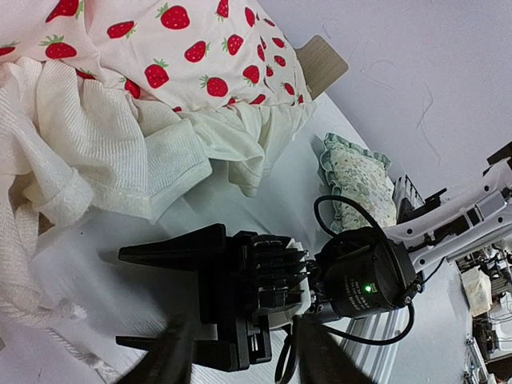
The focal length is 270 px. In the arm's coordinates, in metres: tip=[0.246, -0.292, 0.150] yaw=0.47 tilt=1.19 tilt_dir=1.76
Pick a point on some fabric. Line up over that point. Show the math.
Fabric: at (194, 55)
Where the gripper would land: (147, 341)
Offset right in the picture ≈ -0.046 m (measured in the arm's xy plane; from this camera angle, the point appears right of the landing spot)
Offset up in the picture ≈ 0.148 m
Picture right, in the arm's axes = (cos(yaw), sin(yaw)) = (cos(0.47), sin(0.47)) = (0.892, 0.453)
Picture up, in the arm's axes = (-sin(yaw), cos(yaw)) = (-0.453, 0.892)
Move = offset right × picture right + offset up × picture up = -0.046 × (0.892, 0.453) + 0.148 × (-0.453, 0.892) = (-0.108, 0.111) m
Goal = tip + move = (0.246, -0.292) + (-0.108, 0.111) = (0.138, -0.181) m
Length of the move = √((-0.108)² + 0.111²) = 0.155 m
Lined up to begin with (within 0.02 m)? 0.155 ≥ 0.02, so no
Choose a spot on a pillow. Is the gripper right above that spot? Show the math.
Pillow: at (354, 170)
Where the gripper would land: (147, 341)
Offset right in the picture ≈ 0.270 m
Offset up in the picture ≈ 0.272 m
Picture right, in the arm's axes = (cos(yaw), sin(yaw)) = (cos(0.47), sin(0.47)) = (0.892, 0.453)
Picture up, in the arm's axes = (-sin(yaw), cos(yaw)) = (-0.453, 0.892)
Move = offset right × picture right + offset up × picture up = 0.270 × (0.892, 0.453) + 0.272 × (-0.453, 0.892) = (0.118, 0.365) m
Goal = tip + move = (0.246, -0.292) + (0.118, 0.365) = (0.364, 0.073) m
Length of the move = √(0.118² + 0.365²) = 0.384 m
Lined up (within 0.02 m)? 0.384 ≥ 0.02, so no
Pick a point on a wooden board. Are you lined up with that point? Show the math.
Wooden board: at (324, 66)
Where the gripper would land: (147, 341)
Offset right in the picture ≈ 0.145 m
Offset up in the picture ≈ 0.371 m
Picture right, in the arm's axes = (cos(yaw), sin(yaw)) = (cos(0.47), sin(0.47)) = (0.892, 0.453)
Picture up, in the arm's axes = (-sin(yaw), cos(yaw)) = (-0.453, 0.892)
Move = offset right × picture right + offset up × picture up = 0.145 × (0.892, 0.453) + 0.371 × (-0.453, 0.892) = (-0.039, 0.397) m
Goal = tip + move = (0.246, -0.292) + (-0.039, 0.397) = (0.207, 0.105) m
Length of the move = √((-0.039)² + 0.397²) = 0.399 m
Lined up (within 0.02 m)? 0.399 ≥ 0.02, so no
